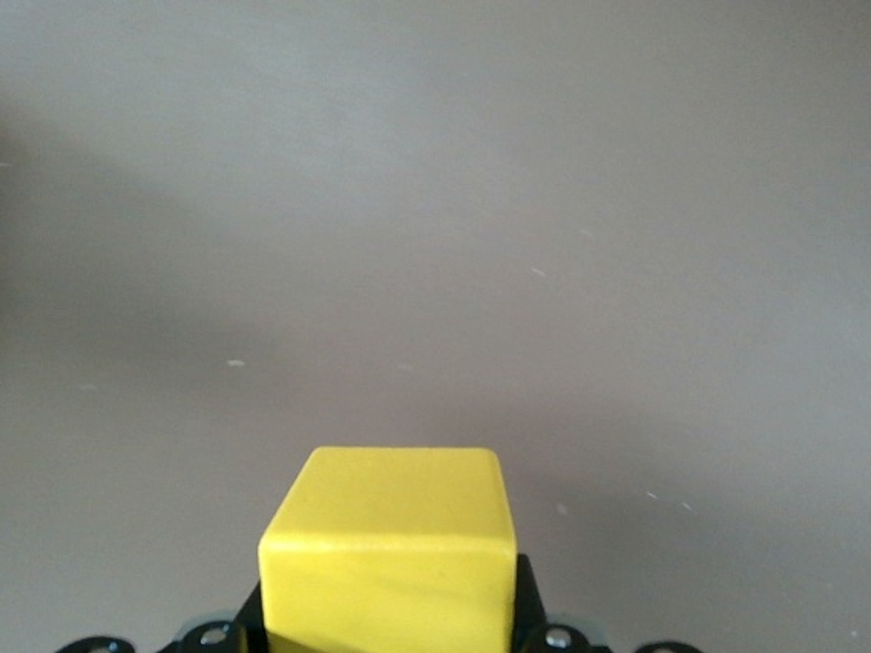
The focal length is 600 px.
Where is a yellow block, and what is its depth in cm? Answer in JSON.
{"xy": [388, 547], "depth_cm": 11.7}
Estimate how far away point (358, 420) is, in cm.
36.4
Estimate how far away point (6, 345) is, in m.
0.377
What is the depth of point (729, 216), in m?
0.323
